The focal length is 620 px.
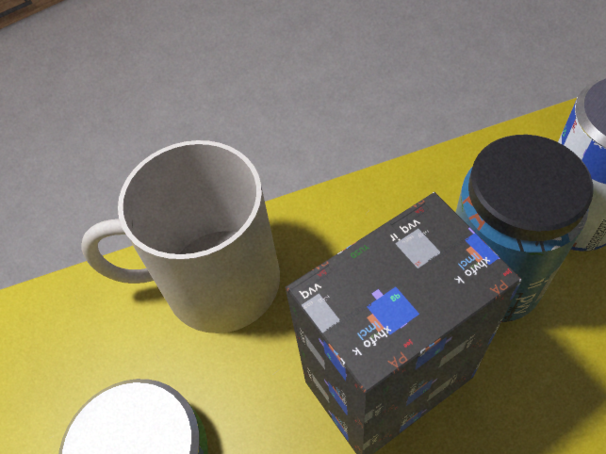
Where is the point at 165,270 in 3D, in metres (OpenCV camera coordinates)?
(-0.082, 0.026, 0.373)

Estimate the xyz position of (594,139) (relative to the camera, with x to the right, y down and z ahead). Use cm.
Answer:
(17.6, -5.3, 37.0)

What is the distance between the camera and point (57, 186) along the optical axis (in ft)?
4.962

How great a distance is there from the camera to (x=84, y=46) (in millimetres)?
1768

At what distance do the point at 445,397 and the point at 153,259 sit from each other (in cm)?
20.7

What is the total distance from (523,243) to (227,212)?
0.217 metres

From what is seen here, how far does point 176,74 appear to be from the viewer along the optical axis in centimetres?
168.5

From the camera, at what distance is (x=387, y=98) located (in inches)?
62.60

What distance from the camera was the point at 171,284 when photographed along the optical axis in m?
0.391

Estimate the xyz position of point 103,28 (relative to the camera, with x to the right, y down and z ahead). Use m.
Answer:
(-0.569, -0.566, 1.803)

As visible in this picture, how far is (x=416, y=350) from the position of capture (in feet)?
0.912

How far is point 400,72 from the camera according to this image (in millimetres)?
1635

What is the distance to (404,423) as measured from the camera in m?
0.384

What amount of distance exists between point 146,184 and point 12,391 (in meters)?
0.175

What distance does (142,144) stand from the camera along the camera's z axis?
156.3cm

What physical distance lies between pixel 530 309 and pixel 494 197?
0.398 ft
